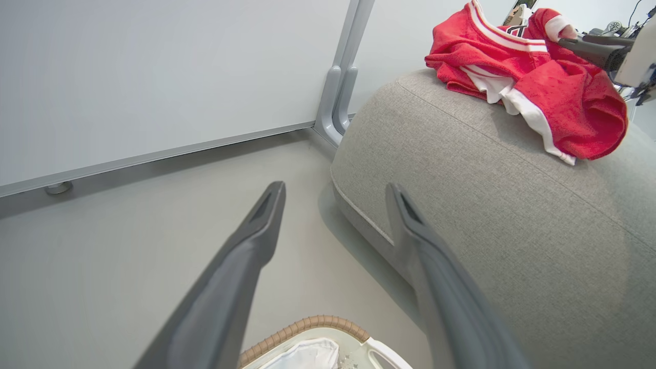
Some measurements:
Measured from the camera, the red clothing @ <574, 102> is 261 millimetres away.
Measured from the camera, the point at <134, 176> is 492 millimetres away.
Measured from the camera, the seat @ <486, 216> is 297 millimetres away.
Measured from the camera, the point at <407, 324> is 435 millimetres away.
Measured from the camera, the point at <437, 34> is 396 millimetres away.
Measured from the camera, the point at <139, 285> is 359 millimetres away.
